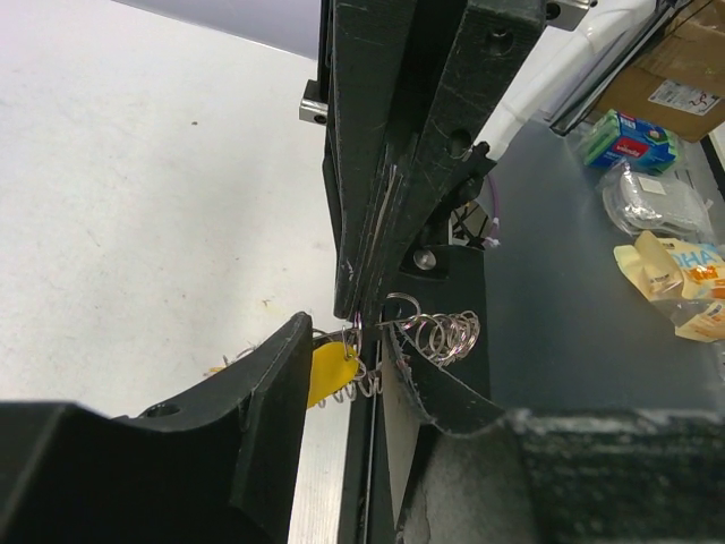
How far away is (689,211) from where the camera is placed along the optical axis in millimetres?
676

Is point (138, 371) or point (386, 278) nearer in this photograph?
point (386, 278)

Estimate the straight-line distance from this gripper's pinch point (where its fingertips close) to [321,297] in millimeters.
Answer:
364

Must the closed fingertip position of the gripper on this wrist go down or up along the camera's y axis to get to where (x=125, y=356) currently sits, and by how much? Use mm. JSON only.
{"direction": "down", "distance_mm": 59}

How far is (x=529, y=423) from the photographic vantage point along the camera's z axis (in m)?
0.033

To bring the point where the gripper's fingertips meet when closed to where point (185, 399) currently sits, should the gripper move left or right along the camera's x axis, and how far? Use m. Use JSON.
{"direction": "left", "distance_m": 0.027}

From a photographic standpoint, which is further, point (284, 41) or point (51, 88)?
point (284, 41)

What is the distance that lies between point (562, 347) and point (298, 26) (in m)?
0.625

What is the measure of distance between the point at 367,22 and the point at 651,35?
700mm

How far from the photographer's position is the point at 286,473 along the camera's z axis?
0.329 ft

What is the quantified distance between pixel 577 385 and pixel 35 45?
2.651 ft

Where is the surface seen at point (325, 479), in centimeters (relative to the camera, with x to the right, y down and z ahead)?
(-3.3, 19.5, 42.6)

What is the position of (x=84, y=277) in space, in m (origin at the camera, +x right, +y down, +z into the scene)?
(-0.280, 0.000, 0.449)

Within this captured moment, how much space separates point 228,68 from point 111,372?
448mm

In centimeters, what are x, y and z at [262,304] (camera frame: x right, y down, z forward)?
(-10.7, 3.0, 48.7)

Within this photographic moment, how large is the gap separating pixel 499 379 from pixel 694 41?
65.6cm

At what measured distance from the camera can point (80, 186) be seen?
49.1 cm

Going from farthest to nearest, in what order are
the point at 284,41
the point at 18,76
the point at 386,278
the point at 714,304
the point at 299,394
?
the point at 284,41
the point at 714,304
the point at 18,76
the point at 386,278
the point at 299,394

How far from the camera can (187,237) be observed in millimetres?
499

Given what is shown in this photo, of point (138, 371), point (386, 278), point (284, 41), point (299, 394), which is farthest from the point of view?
point (284, 41)

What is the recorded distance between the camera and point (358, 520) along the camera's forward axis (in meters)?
0.418

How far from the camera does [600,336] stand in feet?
1.963

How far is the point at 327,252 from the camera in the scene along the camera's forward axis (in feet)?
1.771

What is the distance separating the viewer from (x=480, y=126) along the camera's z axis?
142mm

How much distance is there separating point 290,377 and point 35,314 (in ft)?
1.417

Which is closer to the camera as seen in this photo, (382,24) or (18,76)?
(382,24)

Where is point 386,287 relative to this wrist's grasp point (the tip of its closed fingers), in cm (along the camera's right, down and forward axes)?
(1.5, -1.3, 2.6)
